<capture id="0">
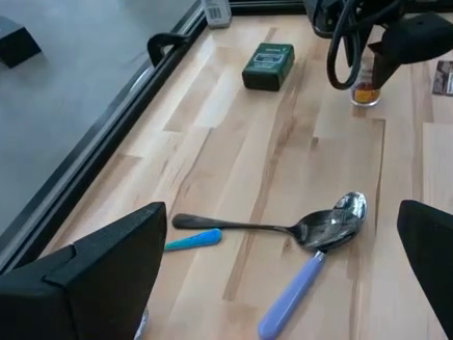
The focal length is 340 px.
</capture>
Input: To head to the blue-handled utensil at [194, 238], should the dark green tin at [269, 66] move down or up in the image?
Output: down
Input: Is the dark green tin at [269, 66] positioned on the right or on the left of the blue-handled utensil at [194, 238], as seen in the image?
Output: right
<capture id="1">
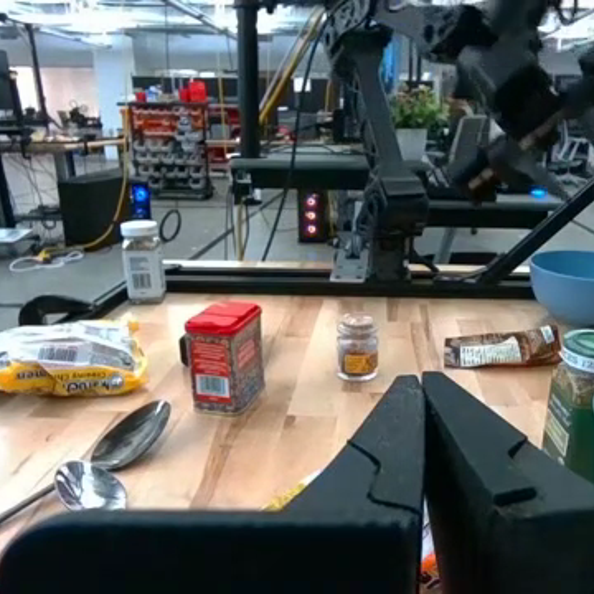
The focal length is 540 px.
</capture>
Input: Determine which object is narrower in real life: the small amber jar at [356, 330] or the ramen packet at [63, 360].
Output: the small amber jar
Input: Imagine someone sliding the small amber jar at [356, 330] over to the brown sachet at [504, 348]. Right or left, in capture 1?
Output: right
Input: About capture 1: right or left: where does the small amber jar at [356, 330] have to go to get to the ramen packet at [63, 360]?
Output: left
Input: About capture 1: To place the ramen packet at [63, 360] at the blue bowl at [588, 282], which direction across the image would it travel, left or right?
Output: right
